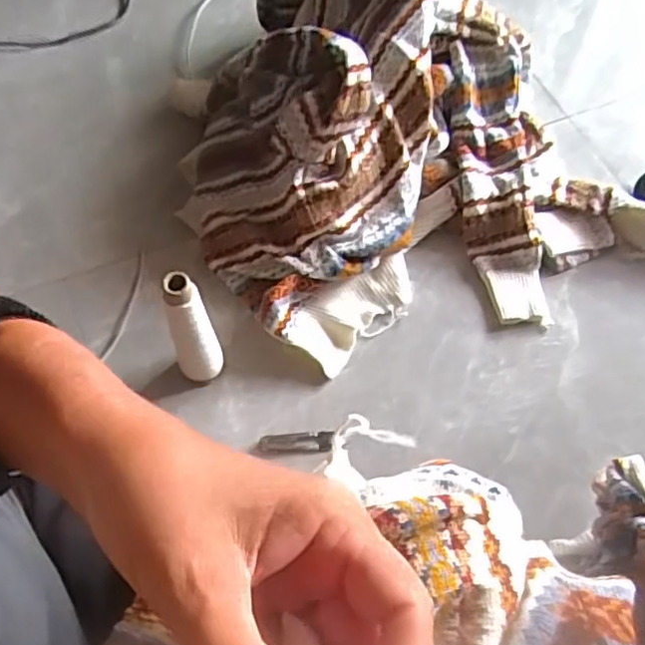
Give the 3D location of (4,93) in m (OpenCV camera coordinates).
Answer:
(-0.477, -0.337, 1.059)

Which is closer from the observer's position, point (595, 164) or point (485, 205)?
point (485, 205)

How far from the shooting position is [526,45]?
103.6cm

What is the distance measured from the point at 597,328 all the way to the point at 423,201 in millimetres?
287

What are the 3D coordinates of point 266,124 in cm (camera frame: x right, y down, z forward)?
(-6.9, -24.4, 87.6)

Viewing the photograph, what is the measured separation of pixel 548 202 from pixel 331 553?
82.0cm

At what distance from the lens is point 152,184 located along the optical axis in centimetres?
97.8

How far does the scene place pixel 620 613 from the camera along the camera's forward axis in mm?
276

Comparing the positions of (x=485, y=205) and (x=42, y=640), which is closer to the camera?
(x=42, y=640)

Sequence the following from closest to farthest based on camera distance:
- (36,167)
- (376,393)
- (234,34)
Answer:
(376,393)
(36,167)
(234,34)

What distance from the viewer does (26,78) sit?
1082mm

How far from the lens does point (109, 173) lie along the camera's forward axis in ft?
3.264

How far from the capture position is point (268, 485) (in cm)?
20.3

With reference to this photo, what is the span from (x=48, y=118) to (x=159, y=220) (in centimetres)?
26.8

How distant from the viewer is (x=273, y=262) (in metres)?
0.859

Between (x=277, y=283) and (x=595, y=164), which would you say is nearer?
(x=277, y=283)

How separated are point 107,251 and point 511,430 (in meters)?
0.583

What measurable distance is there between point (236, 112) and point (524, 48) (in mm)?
446

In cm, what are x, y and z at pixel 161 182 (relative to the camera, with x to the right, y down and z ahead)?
(-22.6, -19.2, 97.4)

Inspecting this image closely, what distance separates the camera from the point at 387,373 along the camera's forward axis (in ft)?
2.683

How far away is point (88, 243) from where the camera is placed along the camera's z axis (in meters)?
0.931

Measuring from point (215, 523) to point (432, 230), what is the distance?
780mm

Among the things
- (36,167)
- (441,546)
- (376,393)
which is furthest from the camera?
(36,167)
